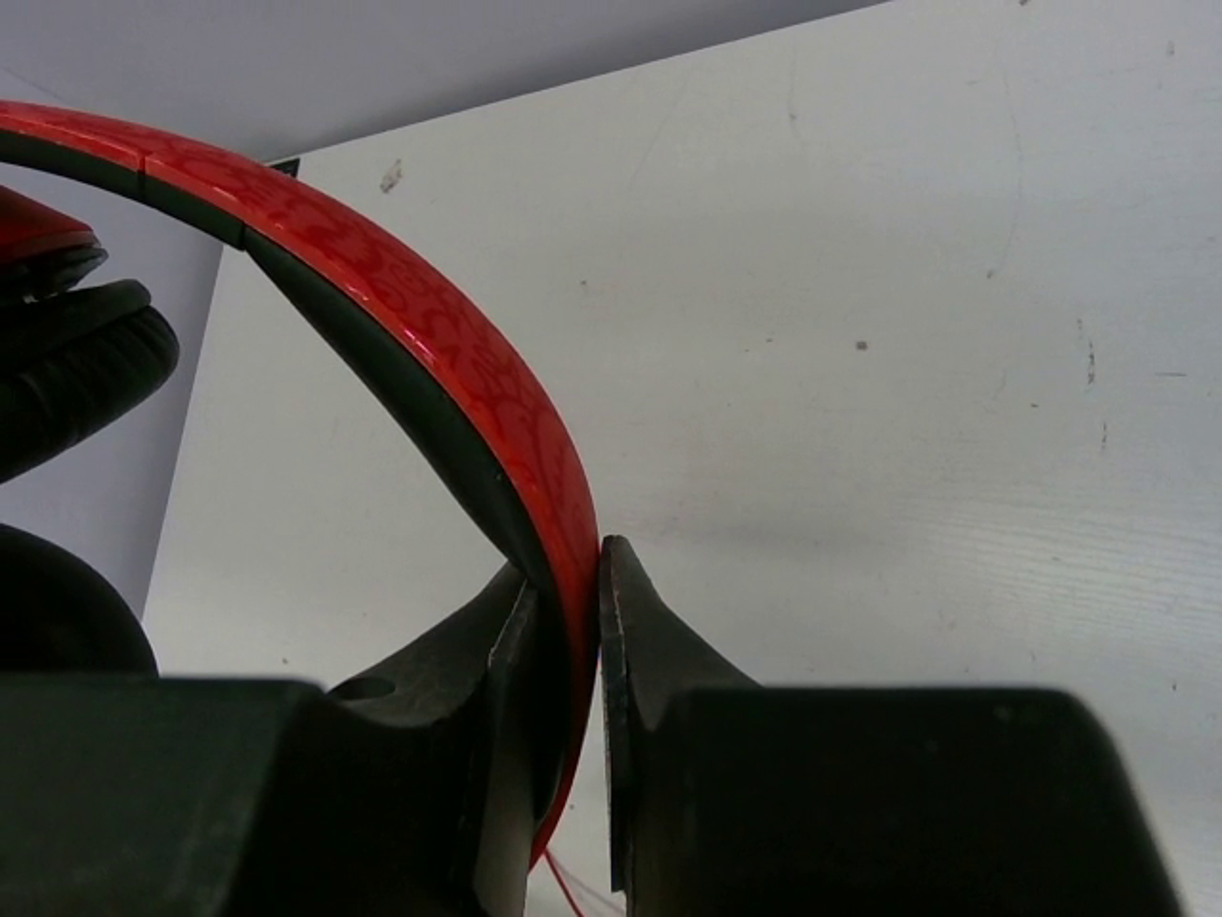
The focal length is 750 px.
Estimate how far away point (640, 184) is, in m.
0.53
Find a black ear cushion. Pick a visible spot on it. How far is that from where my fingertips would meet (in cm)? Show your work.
Where the fingertips would meet: pixel (579, 553), depth ≈ 14.9 cm
Black ear cushion: pixel (100, 352), depth ≈ 12.8 cm
Forward = object depth - fingertip depth = 12.8 - 14.9 = -2.1 cm
Right of the fingertips ≈ -8.2 cm
Down from the fingertips ≈ -3.7 cm
Distance = √(forward² + right² + down²) = √((-2.1)² + (-8.2)² + (-3.7)²) = 9.2 cm
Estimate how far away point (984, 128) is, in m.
0.41
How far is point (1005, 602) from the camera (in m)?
0.36
